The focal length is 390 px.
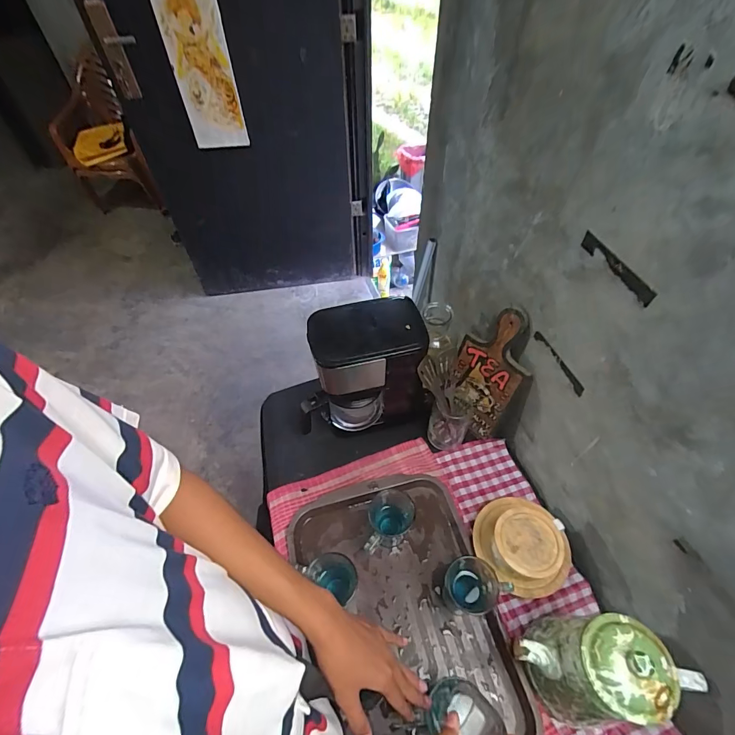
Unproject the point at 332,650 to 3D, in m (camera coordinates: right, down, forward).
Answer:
(-0.036, 0.288, 0.395)

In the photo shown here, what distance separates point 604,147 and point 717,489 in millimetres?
394

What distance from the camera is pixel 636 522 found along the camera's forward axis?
52.9 cm

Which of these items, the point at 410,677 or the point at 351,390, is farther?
the point at 351,390

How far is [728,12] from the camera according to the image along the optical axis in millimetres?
314

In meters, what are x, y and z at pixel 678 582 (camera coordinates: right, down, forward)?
(0.389, 0.269, 0.486)

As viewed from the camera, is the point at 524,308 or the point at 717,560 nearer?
the point at 717,560

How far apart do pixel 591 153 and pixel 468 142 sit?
30.1cm

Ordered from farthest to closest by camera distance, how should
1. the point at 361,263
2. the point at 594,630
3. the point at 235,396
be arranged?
the point at 361,263 > the point at 235,396 > the point at 594,630

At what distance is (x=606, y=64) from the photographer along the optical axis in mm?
427

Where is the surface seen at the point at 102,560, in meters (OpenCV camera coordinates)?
(-0.146, 0.107, 0.214)

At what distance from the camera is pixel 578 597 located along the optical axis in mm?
630

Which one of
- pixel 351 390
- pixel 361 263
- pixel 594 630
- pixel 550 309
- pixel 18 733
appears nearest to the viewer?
pixel 18 733

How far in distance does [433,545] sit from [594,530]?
26.4 centimetres

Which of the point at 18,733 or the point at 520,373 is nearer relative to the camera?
the point at 18,733

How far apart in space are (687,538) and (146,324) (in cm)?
219.8

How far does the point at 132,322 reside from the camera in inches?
78.54

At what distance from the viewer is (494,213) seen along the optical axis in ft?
2.26

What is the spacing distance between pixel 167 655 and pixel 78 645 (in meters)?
0.05

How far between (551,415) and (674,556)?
24.9 cm

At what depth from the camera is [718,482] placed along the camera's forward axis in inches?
15.99

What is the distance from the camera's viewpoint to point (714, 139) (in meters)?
0.34

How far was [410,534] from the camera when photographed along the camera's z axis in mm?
695
